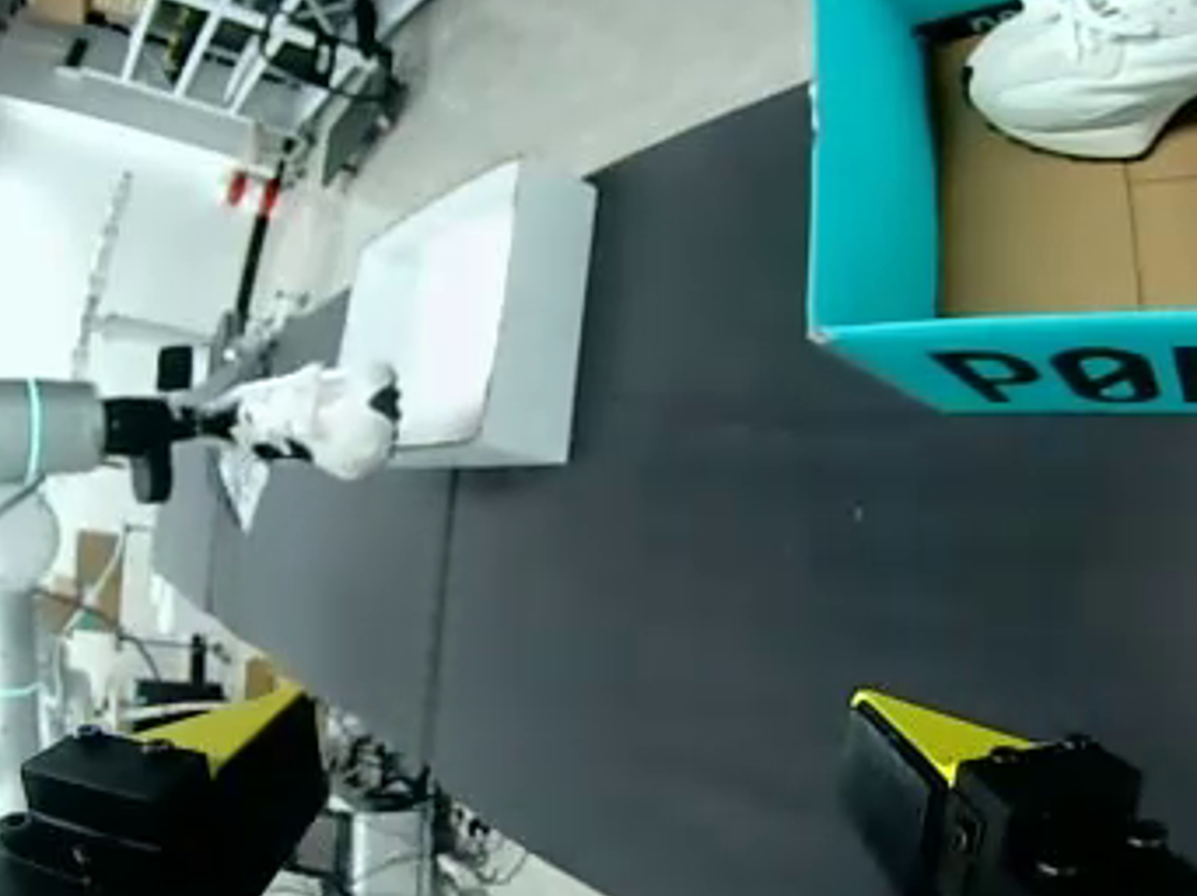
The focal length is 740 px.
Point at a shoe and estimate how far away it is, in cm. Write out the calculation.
Location: (320, 414)
Opposite edges: (311, 365), (311, 460)
Span in the image = 460 − 365 = 95 px
Physical span ≈ 8.5 cm
Depth = focal length × physical span / span in the image = 740 × 8.5 / 95 = 66.2 cm
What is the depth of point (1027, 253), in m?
0.393
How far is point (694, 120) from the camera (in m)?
1.789
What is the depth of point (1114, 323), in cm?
22.8
